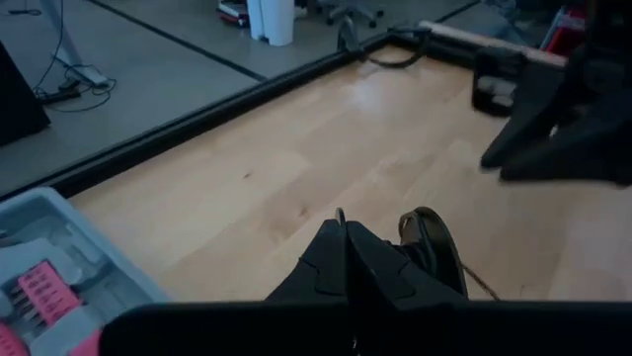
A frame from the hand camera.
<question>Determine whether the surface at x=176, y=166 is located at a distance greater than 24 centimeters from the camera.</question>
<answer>yes</answer>
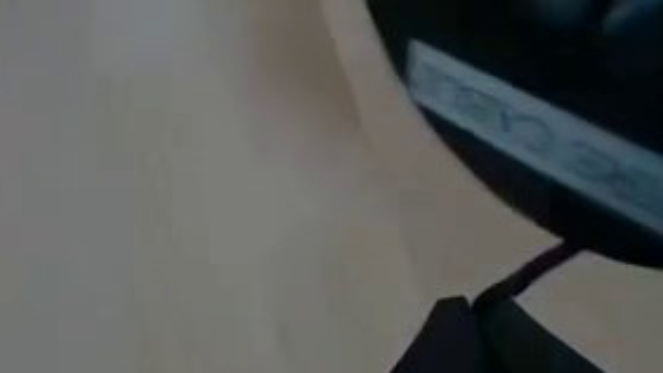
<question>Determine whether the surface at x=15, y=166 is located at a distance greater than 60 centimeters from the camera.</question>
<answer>no</answer>
